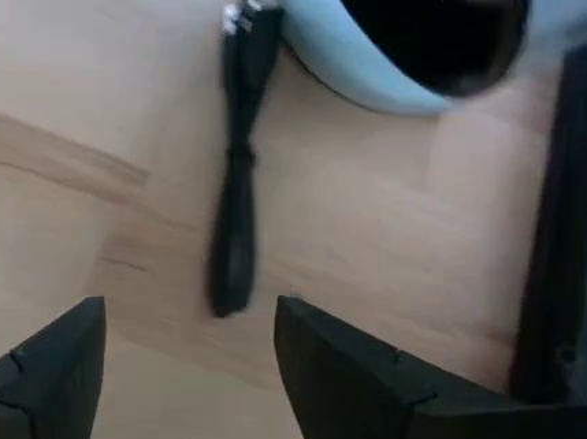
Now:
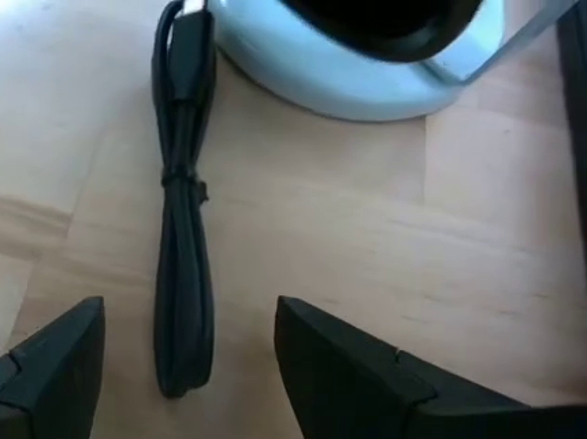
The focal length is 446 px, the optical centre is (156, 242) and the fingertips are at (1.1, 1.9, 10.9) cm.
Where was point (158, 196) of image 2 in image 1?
[217, 161]
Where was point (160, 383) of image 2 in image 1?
[211, 308]
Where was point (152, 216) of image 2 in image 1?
[211, 177]
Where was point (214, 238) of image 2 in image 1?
[260, 200]
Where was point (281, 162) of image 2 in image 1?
[318, 140]
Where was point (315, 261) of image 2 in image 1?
[335, 227]
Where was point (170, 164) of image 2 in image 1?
[236, 142]
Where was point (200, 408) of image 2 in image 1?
[241, 325]
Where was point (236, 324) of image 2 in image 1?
[270, 268]
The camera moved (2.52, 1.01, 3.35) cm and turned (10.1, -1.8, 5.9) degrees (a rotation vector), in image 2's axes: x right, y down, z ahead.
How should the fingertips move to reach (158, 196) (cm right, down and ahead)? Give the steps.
Same point in image 1: (217, 161)
Lens distortion: small
Without the rotation = (217, 161) rotated by (-10.1, 1.8, -5.9) degrees = (226, 234)
Parallax in x = 226 - 158 = 68 px
Pixels from centre = 226 - 156 = 70 px
Depth = (focal length · move right - pixels from centre · move ahead) / parallax = (446 · 2.52 - 70 · 3.35) / 68 = (1123.92 - 234.5) / 68 = 889.42 / 68 = 13.1 cm
Right of the camera = (x - centre x) · depth / focal length = (158 - 156) · 13.1 / 446 = 0.1 cm
Down from the camera = (y - centre y) · depth / focal length = (196 - 242) · 13.1 / 446 = -1.4 cm
Offset = (right, down, depth) - fingertips = (0.1, -1.4, 13.1) - (1.1, 1.9, 10.9) = (-1.0, -3.3, 2.2) cm
Would closing now pinch that exact spot? no
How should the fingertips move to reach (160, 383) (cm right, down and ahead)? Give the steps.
Same point in image 1: (211, 308)
Lens distortion: small
Without the rotation = (211, 308) rotated by (-10.1, 1.8, -5.9) degrees = (239, 385)
Parallax in x = 239 - 160 = 79 px
Pixels from centre = 239 - 156 = 83 px
Depth = (focal length · move right - pixels from centre · move ahead) / parallax = (446 · 2.52 - 83 · 3.35) / 79 = (1123.92 - 278.05) / 79 = 845.87 / 79 = 10.7 cm
Right of the camera = (x - centre x) · depth / focal length = (160 - 156) · 10.7 / 446 = 0.1 cm
Down from the camera = (y - centre y) · depth / focal length = (383 - 242) · 10.7 / 446 = 3.4 cm
Offset = (right, down, depth) - fingertips = (0.1, 3.4, 10.7) - (1.1, 1.9, 10.9) = (-1.0, 1.5, -0.2) cm
Would closing now pinch that exact spot? maybe
